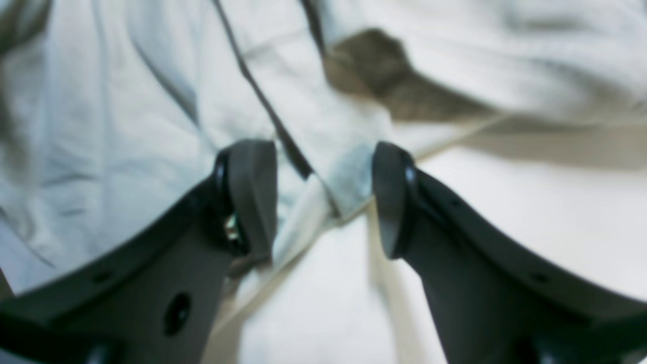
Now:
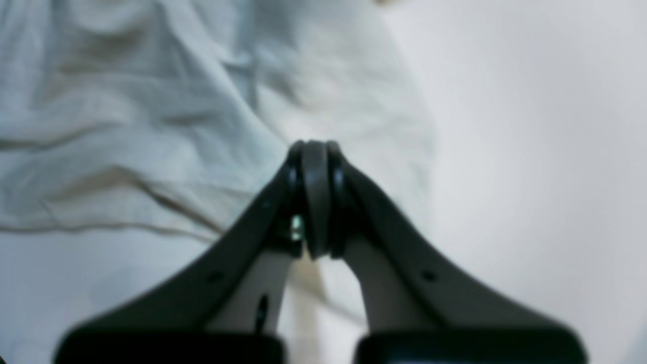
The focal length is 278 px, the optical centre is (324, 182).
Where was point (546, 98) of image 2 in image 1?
out of view
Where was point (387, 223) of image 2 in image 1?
on the gripper
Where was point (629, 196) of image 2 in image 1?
out of view
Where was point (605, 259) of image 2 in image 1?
out of view
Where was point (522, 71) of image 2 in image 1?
out of view
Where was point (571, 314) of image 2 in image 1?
out of view
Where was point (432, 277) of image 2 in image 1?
on the gripper
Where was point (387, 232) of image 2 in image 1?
on the gripper
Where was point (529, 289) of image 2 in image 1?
out of view
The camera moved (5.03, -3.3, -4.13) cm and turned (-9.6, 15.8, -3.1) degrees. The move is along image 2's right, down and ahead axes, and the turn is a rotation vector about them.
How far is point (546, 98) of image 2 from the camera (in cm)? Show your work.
In image 1: out of view, so can't triangulate
Depth by eye ≈ 21.7 cm
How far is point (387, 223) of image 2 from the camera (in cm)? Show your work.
In image 1: it moves with the camera, so can't triangulate
Depth by eye ≈ 7.5 cm
